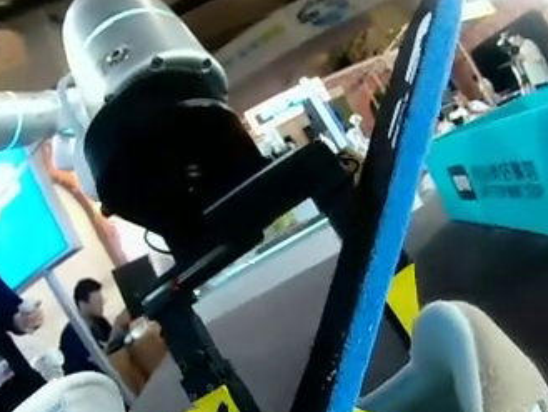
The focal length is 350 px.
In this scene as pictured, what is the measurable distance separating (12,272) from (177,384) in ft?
3.88

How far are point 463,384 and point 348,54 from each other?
23.005ft

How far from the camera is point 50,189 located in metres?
1.29

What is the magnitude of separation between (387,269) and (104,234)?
4.95m

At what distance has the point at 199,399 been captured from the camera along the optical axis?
0.494 ft

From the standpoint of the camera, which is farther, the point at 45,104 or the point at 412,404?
the point at 45,104

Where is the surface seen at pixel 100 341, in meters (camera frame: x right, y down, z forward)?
(-1.122, 0.816, 1.926)

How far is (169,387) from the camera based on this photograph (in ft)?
1.65

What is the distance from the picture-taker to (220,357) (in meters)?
0.17

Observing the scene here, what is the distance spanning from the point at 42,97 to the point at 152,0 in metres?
0.39

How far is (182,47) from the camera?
208mm

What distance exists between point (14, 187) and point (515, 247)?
1638 mm

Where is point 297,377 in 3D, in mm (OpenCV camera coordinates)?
(25, 181, 341)

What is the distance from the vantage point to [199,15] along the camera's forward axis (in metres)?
5.95

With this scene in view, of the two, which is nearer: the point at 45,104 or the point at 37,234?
the point at 45,104

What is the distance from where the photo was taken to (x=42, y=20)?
3.99 metres

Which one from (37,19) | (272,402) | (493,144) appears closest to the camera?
(272,402)

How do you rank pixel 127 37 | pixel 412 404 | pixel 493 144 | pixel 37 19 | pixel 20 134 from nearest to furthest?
pixel 412 404 → pixel 127 37 → pixel 493 144 → pixel 20 134 → pixel 37 19

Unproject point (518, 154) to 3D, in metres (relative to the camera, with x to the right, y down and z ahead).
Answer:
(0.264, -0.070, 0.314)

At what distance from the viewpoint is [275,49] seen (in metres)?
6.18

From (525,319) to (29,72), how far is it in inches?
215.18

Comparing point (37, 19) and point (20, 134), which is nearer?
point (20, 134)

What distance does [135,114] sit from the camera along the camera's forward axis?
0.406ft
